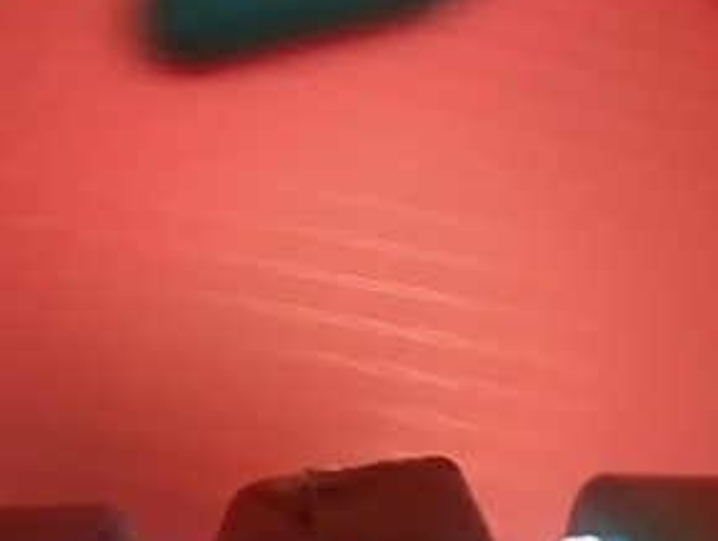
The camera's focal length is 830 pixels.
- How far back from the lens is point (143, 63)?
A. 173 millimetres B. 287 millimetres C. 104 millimetres D. 478 millimetres
- A
- Could you work out the distance between point (36, 356) and point (136, 224)?
A. 117 millimetres B. 63 millimetres C. 34 millimetres D. 19 millimetres
- C
- How far into the scene is point (201, 214), counting from the camera?
A. 37 millimetres B. 173 millimetres C. 80 millimetres D. 377 millimetres
- B
- Guess how far point (68, 46) is from the lens.
A. 94 millimetres B. 52 millimetres C. 170 millimetres
- C
